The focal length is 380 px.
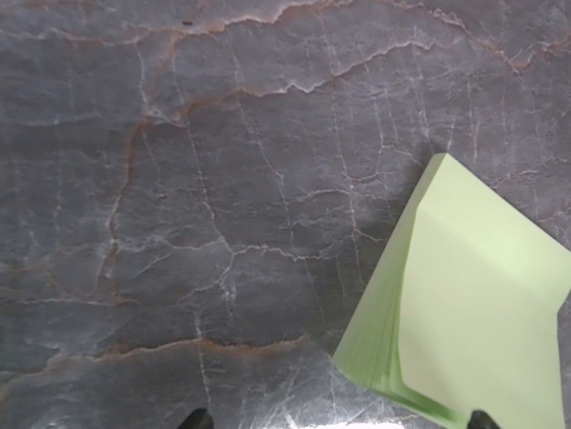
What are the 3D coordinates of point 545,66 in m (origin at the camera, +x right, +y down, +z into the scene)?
(0.106, -0.056, 0.141)

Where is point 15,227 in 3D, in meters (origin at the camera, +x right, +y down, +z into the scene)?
(-0.066, 0.003, 0.104)

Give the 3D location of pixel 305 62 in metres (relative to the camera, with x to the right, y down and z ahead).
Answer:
(0.007, -0.045, 0.119)

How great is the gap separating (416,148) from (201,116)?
72 mm

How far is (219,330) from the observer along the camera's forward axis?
115mm

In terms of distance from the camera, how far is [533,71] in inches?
5.48

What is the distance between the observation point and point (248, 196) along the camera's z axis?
116 mm

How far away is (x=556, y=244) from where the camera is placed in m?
0.139

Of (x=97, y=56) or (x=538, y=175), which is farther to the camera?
(x=538, y=175)

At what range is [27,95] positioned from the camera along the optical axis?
10.3cm

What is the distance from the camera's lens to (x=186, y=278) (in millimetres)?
113

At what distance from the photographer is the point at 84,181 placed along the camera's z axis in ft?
0.350

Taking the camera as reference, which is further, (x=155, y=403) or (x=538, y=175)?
(x=538, y=175)

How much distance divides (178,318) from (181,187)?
3.5 centimetres

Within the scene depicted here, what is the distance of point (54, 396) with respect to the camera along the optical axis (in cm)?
10.7

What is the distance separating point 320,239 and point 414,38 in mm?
73

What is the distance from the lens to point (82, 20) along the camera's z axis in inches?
4.16

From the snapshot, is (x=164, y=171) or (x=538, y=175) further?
(x=538, y=175)

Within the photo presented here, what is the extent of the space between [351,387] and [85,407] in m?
0.078

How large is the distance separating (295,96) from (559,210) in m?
0.119

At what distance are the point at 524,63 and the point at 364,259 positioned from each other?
9.8cm
